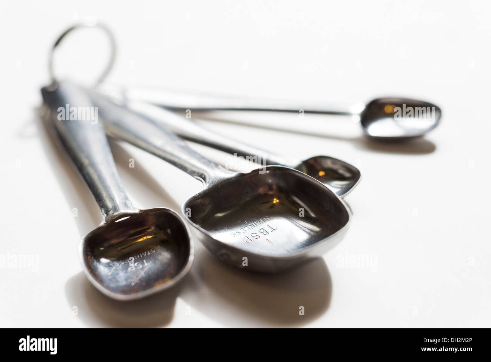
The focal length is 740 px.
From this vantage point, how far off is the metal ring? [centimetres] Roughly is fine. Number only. 23
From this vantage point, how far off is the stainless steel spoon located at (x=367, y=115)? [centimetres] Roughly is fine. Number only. 23
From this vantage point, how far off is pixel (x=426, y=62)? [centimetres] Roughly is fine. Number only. 27
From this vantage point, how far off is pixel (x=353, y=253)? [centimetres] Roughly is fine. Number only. 18
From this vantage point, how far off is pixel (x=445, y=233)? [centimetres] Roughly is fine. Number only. 19
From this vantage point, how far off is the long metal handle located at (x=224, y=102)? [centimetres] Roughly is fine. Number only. 24
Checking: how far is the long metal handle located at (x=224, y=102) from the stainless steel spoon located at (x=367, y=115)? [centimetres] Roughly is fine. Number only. 5
